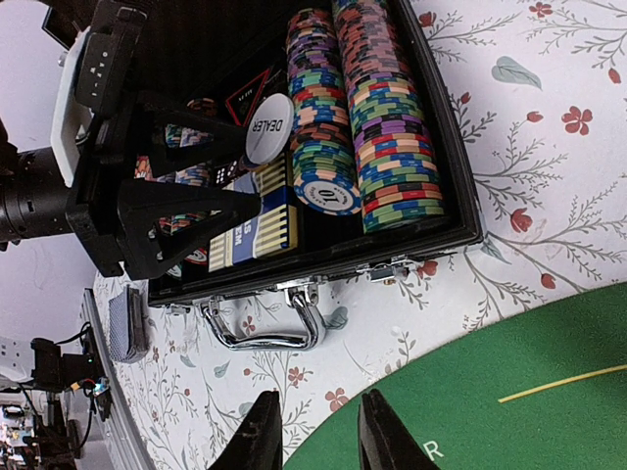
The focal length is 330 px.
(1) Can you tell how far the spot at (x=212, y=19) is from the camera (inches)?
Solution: About 9.7 in from the camera.
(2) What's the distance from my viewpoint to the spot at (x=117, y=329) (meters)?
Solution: Roughly 0.359 m.
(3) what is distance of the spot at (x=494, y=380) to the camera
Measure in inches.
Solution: Approximately 5.0 in.
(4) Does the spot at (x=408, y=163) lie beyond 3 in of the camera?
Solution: Yes.
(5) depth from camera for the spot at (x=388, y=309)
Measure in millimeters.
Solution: It's 172 mm away.
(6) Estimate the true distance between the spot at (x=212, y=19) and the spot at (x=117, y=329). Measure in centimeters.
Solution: My estimate is 36.8 cm.
